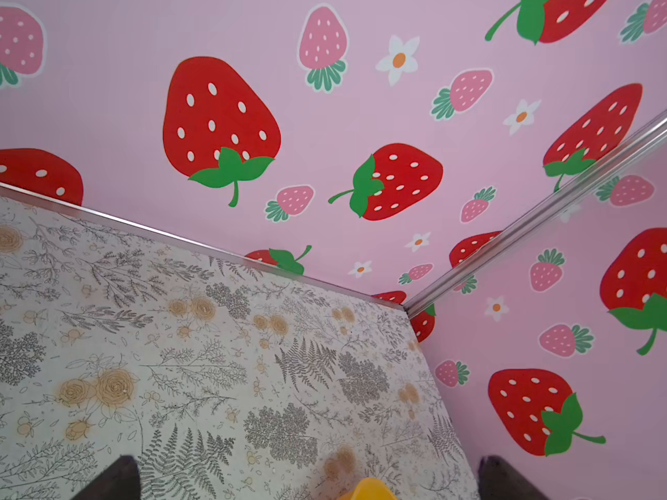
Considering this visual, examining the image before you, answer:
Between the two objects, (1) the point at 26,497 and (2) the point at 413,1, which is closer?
(1) the point at 26,497

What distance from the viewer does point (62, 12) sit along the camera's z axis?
36.7 centimetres

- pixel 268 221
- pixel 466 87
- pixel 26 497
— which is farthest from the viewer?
pixel 268 221

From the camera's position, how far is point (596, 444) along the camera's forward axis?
0.682 m

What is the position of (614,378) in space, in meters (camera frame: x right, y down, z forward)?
(0.540, 0.234, 0.692)

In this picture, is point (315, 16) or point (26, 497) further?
point (315, 16)

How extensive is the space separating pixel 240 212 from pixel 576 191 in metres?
0.740

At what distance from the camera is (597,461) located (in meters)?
0.674

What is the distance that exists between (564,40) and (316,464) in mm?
711

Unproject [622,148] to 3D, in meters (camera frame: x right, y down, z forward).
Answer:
(0.598, -0.195, 0.779)

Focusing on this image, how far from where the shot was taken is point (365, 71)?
51.4cm

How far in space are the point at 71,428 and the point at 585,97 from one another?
89.9 cm

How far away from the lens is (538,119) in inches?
26.47

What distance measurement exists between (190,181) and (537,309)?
0.781 meters

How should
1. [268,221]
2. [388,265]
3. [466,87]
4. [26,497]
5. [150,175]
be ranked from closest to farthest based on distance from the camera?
[26,497] < [150,175] < [466,87] < [268,221] < [388,265]

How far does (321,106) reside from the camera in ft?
1.743

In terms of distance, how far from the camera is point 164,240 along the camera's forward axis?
0.574 metres

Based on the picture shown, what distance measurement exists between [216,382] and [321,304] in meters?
0.312

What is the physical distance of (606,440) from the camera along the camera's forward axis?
675 millimetres

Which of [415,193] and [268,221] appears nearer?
[268,221]

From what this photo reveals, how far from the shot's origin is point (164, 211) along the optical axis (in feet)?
1.892

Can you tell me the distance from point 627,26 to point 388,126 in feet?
1.250

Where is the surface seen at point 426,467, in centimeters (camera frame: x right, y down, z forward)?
(18.2, 40.4, 67.7)
